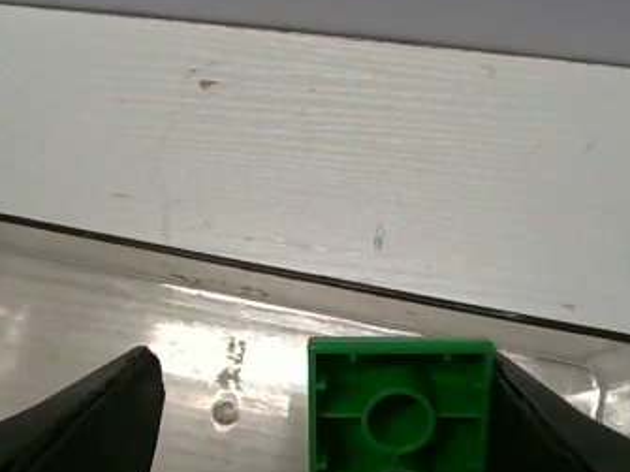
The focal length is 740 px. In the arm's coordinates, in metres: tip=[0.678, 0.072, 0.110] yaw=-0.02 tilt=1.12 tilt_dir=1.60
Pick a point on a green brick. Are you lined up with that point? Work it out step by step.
Green brick: pixel (399, 454)
Spot straight below the gripper: (315, 367)
Gap right in the image ~ 0.016 m
Gap up in the image ~ -0.018 m
Image right, in the arm's axes = (cos(yaw), sin(yaw)) = (cos(-0.02), sin(-0.02)) = (1.000, -0.020)
Image up, in the arm's axes = (-sin(yaw), cos(yaw)) = (0.020, 1.000)
Move = gap right * image right + gap up * image up = 0.016 * (1.000, -0.020) + (-0.018) * (0.020, 1.000) = (0.016, -0.018) m
New position = tip + move = (0.678, 0.072) + (0.016, -0.018) = (0.694, 0.054) m
Length of the move = sqrt(0.016**2 + (-0.018)**2) = 0.024 m
Lined up (within 0.02 m)? 0.024 >= 0.02, so no
